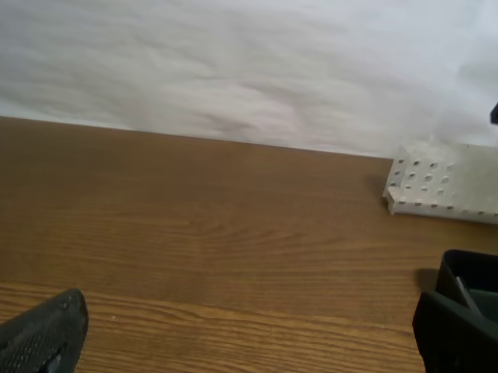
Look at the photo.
Ignoring left-right and up-down, how far ahead of the fingers along the approach axis is the white perforated plastic rack at 461,181? [cm] No need to be exact.

34 cm

How far do I need to slide sideways to line up with the white perforated plastic rack at 461,181? [cm] No need to be exact.

Right by 27 cm

